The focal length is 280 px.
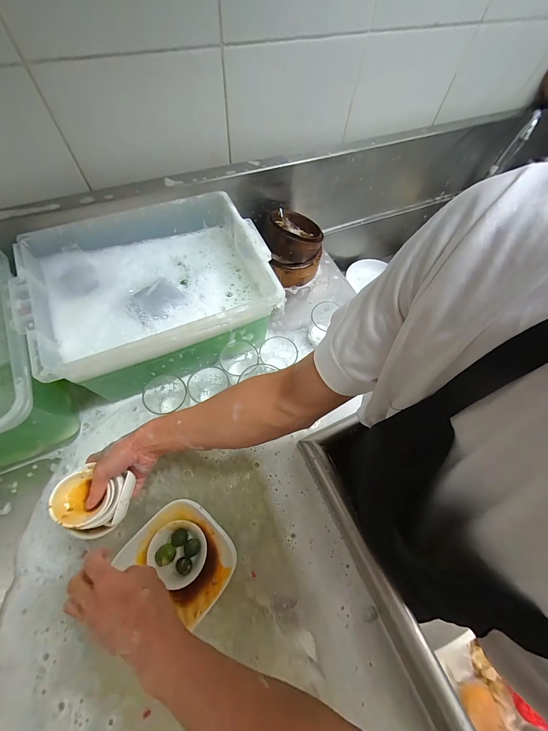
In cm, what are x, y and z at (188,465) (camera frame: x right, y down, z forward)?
(-16.4, 19.3, 53.4)

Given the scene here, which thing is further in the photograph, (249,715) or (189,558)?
(189,558)

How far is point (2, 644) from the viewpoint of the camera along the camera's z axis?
0.41 m

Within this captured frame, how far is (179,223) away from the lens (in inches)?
23.26

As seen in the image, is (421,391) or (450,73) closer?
(421,391)

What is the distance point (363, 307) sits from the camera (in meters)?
0.26

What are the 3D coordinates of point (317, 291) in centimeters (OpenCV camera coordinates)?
(11.8, -19.9, 74.6)

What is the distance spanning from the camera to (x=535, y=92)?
0.81 m

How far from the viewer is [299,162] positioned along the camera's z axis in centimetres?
61.6

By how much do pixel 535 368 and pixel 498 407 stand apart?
0.03m

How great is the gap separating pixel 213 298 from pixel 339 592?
56.3 centimetres

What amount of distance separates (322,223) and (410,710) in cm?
99.6

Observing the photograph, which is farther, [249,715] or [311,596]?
[311,596]

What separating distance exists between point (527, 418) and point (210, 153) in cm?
82.9

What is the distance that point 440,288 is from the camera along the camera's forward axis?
194 mm

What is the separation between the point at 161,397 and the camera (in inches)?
22.25

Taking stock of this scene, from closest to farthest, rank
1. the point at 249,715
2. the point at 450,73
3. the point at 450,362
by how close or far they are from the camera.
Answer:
the point at 450,362
the point at 249,715
the point at 450,73

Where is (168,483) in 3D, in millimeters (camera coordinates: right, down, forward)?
(-198, 222, 520)

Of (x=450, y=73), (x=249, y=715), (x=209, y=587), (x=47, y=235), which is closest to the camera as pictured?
(x=249, y=715)

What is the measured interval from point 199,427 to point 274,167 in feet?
1.87

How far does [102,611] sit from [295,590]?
297mm

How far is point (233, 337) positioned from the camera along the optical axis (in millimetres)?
543

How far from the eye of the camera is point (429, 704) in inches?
16.02
